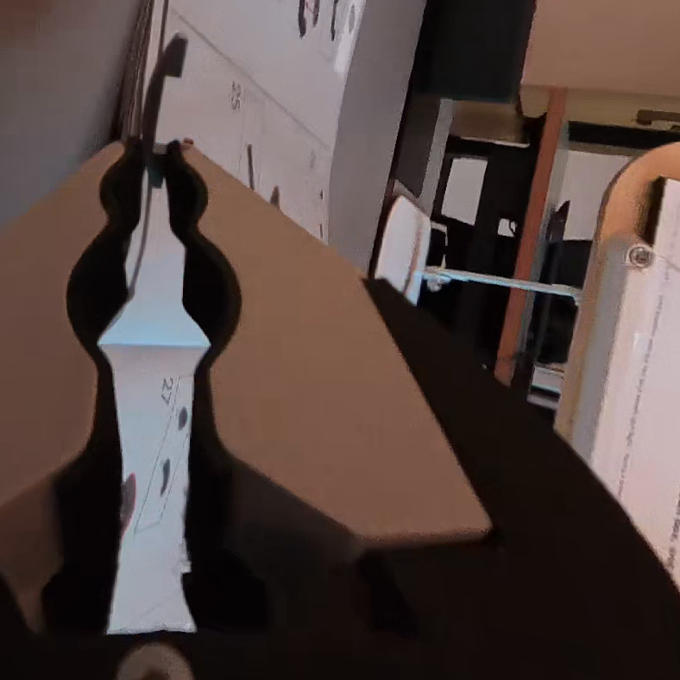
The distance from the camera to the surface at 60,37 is 0.139 m.
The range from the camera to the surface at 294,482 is 0.074 m.
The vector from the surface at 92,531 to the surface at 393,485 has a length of 0.033 m.
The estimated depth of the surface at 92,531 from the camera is 0.078 m.
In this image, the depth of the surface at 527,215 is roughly 1.621 m.
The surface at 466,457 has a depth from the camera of 0.080 m.
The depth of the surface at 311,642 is 0.059 m.
